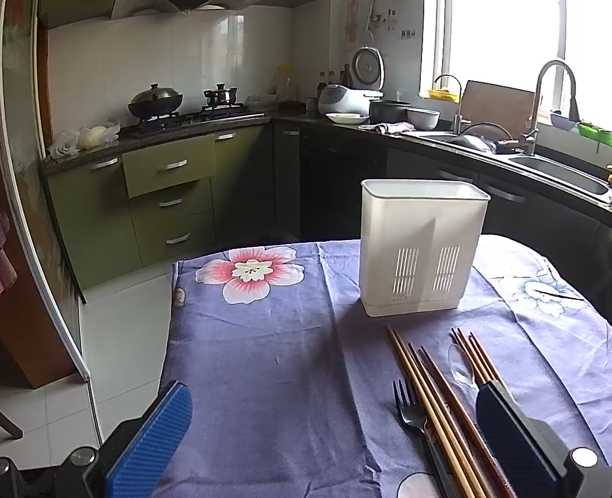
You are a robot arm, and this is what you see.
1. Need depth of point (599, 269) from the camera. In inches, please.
26.2
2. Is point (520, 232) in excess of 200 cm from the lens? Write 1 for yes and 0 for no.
0
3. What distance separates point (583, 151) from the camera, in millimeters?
1019
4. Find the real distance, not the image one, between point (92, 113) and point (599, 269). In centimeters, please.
252.1
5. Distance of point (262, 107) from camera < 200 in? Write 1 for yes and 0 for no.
1
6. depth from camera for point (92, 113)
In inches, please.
67.8
